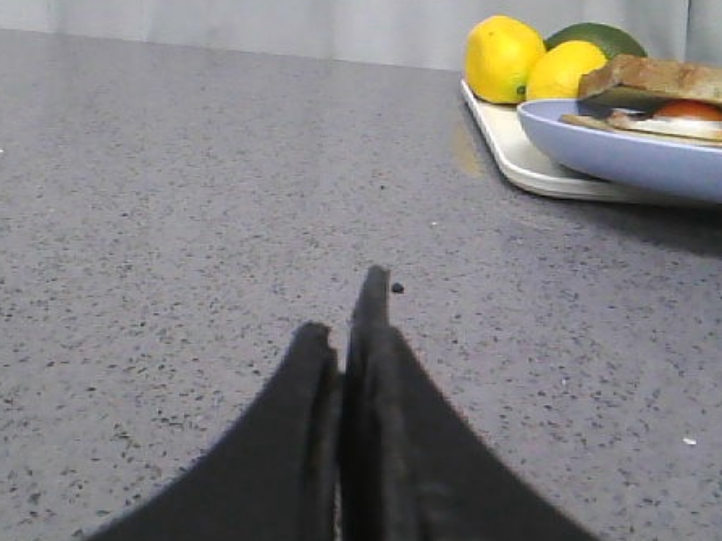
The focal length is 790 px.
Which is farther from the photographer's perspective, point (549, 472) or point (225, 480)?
point (549, 472)

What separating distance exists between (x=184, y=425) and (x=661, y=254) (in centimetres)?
26.4

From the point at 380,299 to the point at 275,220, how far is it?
274 millimetres

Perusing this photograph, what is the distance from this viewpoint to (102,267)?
34.3cm

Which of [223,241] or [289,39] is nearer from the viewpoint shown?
[223,241]

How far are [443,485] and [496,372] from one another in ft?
0.721

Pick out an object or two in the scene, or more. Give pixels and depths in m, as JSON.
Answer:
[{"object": "avocado", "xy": [598, 34], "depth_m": 0.629}, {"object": "brown-crusted bread slice", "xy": [711, 91], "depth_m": 0.449}, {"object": "plate", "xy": [695, 170], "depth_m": 0.386}]

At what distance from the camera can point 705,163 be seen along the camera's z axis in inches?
14.98

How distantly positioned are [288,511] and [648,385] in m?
0.252

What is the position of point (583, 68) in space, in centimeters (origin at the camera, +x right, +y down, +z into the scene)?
(16.3, -14.8, 57.2)

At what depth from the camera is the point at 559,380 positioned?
0.959 feet

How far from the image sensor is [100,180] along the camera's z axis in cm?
43.3

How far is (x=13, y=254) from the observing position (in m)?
0.347

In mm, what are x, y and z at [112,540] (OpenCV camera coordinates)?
(-20, 21, 65)

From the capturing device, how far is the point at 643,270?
1.267ft

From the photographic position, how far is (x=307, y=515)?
0.237 ft

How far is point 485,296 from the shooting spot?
34.8 centimetres

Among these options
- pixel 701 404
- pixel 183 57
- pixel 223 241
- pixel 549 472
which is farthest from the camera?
pixel 183 57
